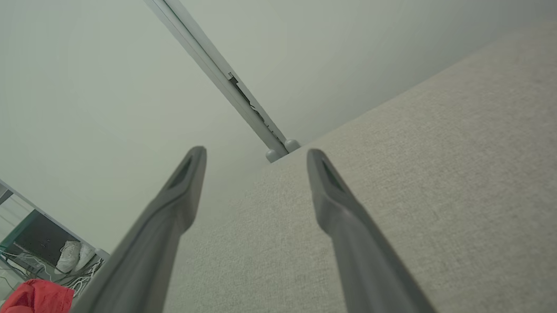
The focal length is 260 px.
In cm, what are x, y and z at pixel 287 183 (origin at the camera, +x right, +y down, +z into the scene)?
(1.3, 3.9, 38.3)

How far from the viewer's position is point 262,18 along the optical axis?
0.581 m

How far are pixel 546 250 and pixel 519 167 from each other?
7.1cm

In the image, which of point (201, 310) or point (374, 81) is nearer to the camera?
point (201, 310)

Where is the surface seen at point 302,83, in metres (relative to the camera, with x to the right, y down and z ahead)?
(0.061, -0.191, 0.670)

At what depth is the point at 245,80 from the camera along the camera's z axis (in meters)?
0.671

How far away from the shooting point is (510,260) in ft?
0.562

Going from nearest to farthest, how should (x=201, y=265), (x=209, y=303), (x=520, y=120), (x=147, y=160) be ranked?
(x=520, y=120) → (x=209, y=303) → (x=201, y=265) → (x=147, y=160)

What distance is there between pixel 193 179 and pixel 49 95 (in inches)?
37.11

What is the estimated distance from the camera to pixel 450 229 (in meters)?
0.206

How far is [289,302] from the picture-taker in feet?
0.778

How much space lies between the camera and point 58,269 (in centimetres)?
168.2

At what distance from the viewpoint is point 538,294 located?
153mm

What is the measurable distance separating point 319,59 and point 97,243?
48.31 inches

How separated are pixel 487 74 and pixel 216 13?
53.2 centimetres

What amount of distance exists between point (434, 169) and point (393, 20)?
1.533ft

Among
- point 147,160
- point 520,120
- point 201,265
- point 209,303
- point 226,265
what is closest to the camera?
point 520,120

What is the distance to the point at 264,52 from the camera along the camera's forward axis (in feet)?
2.058

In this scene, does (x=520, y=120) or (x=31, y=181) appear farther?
(x=31, y=181)

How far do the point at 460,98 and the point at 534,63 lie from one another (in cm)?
7.7

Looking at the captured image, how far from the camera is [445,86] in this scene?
13.62 inches

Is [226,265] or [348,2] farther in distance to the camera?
[348,2]

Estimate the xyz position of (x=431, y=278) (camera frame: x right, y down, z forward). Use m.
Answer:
(0.106, 0.085, 0.189)
